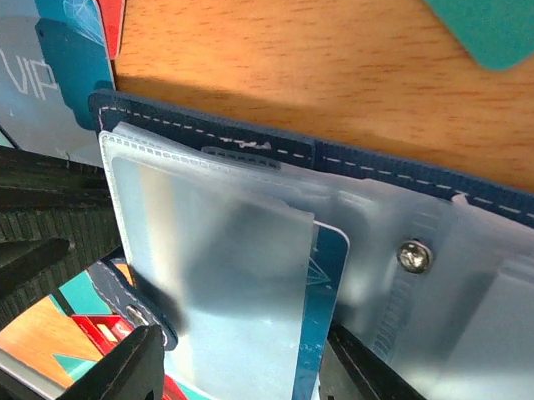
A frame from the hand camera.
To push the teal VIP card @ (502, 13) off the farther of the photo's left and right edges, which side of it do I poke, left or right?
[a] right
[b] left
[a]
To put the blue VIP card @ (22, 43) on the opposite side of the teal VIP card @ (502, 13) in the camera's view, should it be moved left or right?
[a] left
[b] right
[b]
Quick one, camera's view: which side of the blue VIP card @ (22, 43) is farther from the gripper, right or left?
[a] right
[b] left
[b]
